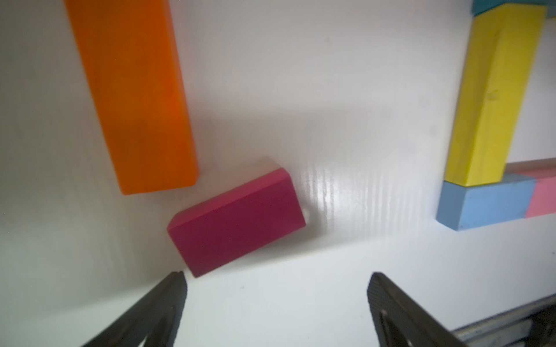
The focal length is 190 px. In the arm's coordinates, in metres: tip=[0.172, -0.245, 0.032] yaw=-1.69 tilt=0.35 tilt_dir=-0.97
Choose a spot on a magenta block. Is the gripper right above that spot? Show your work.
Magenta block: at (234, 223)
Spot straight below the gripper: (268, 255)
Error right in the image ≈ -0.019 m
Error up in the image ≈ 0.029 m
Image right, in the arm's axes = (cos(yaw), sin(yaw)) = (cos(-1.69), sin(-1.69)) = (-0.119, -0.993)
Image up, in the arm's axes = (-sin(yaw), cos(yaw)) = (0.993, -0.119)
Move = error right × image right + error up × image up = -0.019 × (-0.119, -0.993) + 0.029 × (0.993, -0.119) = (0.031, 0.015) m
Target = tip + move = (0.172, -0.245) + (0.031, 0.015) = (0.203, -0.230) m
Length of the move = √(0.031² + 0.015²) = 0.034 m
Lined up (within 0.02 m)? 0.034 ≥ 0.02, so no
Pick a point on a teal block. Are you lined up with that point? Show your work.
Teal block: at (475, 206)
Spot straight below the gripper: (268, 255)
Error right in the image ≈ 0.130 m
Error up in the image ≈ 0.022 m
Image right, in the arm's axes = (cos(yaw), sin(yaw)) = (cos(-1.69), sin(-1.69)) = (-0.119, -0.993)
Image up, in the arm's axes = (-sin(yaw), cos(yaw)) = (0.993, -0.119)
Move = error right × image right + error up × image up = 0.130 × (-0.119, -0.993) + 0.022 × (0.993, -0.119) = (0.006, -0.132) m
Target = tip + move = (0.172, -0.245) + (0.006, -0.132) = (0.178, -0.377) m
Length of the move = √(0.006² + (-0.132)²) = 0.132 m
Lined up (within 0.02 m)? 0.132 ≥ 0.02, so no
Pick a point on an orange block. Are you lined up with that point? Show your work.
Orange block: at (122, 30)
Spot straight below the gripper: (268, 255)
Error right in the image ≈ -0.052 m
Error up in the image ≈ 0.100 m
Image right, in the arm's axes = (cos(yaw), sin(yaw)) = (cos(-1.69), sin(-1.69)) = (-0.119, -0.993)
Image up, in the arm's axes = (-sin(yaw), cos(yaw)) = (0.993, -0.119)
Move = error right × image right + error up × image up = -0.052 × (-0.119, -0.993) + 0.100 × (0.993, -0.119) = (0.105, 0.040) m
Target = tip + move = (0.172, -0.245) + (0.105, 0.040) = (0.277, -0.205) m
Length of the move = √(0.105² + 0.040²) = 0.112 m
Lined up (within 0.02 m)? 0.112 ≥ 0.02, so no
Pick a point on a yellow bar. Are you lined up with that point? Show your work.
Yellow bar: at (506, 29)
Spot straight below the gripper: (268, 255)
Error right in the image ≈ 0.119 m
Error up in the image ≈ 0.113 m
Image right, in the arm's axes = (cos(yaw), sin(yaw)) = (cos(-1.69), sin(-1.69)) = (-0.119, -0.993)
Image up, in the arm's axes = (-sin(yaw), cos(yaw)) = (0.993, -0.119)
Move = error right × image right + error up × image up = 0.119 × (-0.119, -0.993) + 0.113 × (0.993, -0.119) = (0.098, -0.132) m
Target = tip + move = (0.172, -0.245) + (0.098, -0.132) = (0.270, -0.377) m
Length of the move = √(0.098² + (-0.132)²) = 0.164 m
Lined up (within 0.02 m)? 0.164 ≥ 0.02, so no
